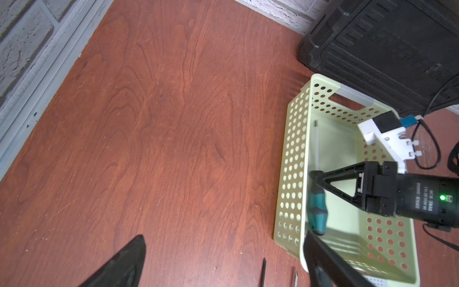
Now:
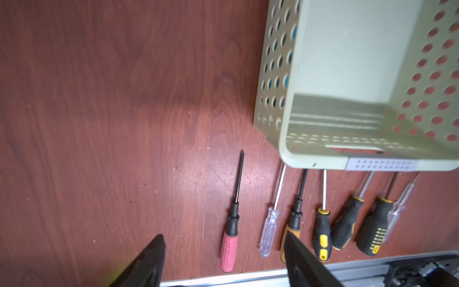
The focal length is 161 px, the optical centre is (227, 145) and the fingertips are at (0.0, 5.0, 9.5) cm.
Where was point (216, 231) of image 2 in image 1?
out of view
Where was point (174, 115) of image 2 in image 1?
[223, 224]
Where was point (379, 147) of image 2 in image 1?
[361, 268]
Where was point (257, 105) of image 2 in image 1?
[276, 225]
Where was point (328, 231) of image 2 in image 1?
out of view
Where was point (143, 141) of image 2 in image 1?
[199, 241]
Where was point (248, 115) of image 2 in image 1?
[269, 231]
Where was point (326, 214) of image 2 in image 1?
out of view
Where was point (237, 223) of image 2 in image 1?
out of view
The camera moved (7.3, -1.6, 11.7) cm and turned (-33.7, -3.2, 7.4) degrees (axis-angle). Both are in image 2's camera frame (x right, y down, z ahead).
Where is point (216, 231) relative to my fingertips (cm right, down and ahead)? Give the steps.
In image 1: out of view, so can't triangulate
Estimated depth ≈ 22.9 cm
Right of the camera ≈ -1.5 cm
Down from the camera ≈ 11.5 cm
Offset = (right, down, depth) - fingertips = (-1.5, 11.5, 22.9) - (0.0, 5.0, 9.5) = (-1.5, 6.5, 13.4) cm
Would the fingertips close on that exact spot? no
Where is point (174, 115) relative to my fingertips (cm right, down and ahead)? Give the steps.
In image 1: (223, 224)
Lens distortion: small
Without the rotation = (223, 224) rotated by (33.7, 3.2, -7.4) degrees = (236, 123)
Parallax in x = 236 - 174 = 62 px
Pixels from centre = 236 - 227 = 9 px
Depth = (focal length × move right - pixels from centre × move ahead) / parallax = (161 × 7.3 - 9 × 11.7) / 62 = (1175.3 - 105.3) / 62 = 1070 / 62 = 17.3 cm
Right of the camera ≈ -5.7 cm
Down from the camera ≈ -3.0 cm
Offset = (right, down, depth) - fingertips = (-5.7, -3.0, 17.3) - (0.0, 5.0, 9.5) = (-5.7, -8.0, 7.8) cm
Would the fingertips close on that exact spot? no
